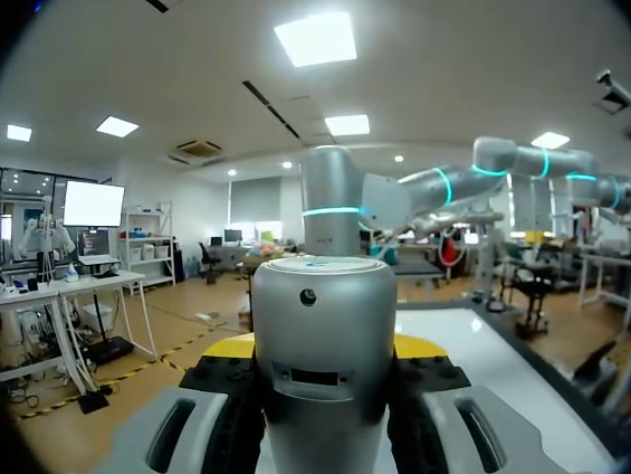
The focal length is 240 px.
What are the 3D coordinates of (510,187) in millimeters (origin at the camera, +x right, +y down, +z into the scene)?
(4120, -1053, 3670)

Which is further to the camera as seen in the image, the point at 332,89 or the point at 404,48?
the point at 332,89

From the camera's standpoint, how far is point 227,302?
132.99 inches

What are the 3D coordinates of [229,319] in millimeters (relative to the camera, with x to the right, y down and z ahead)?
(-1077, 1017, 2685)

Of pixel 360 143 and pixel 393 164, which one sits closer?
pixel 360 143

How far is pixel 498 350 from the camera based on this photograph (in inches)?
15.35

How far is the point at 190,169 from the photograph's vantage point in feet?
15.395

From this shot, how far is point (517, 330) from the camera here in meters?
1.518

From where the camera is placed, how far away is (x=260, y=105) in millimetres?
2563

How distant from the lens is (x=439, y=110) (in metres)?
2.497

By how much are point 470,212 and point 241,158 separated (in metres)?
4.117

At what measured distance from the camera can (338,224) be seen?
0.373 meters

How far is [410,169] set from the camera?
16.529ft

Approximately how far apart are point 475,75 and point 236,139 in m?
3.572

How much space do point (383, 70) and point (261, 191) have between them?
13.926 feet

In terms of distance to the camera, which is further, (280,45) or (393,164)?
(393,164)

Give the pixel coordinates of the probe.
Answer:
(324, 372)

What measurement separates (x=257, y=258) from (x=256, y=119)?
6.395ft
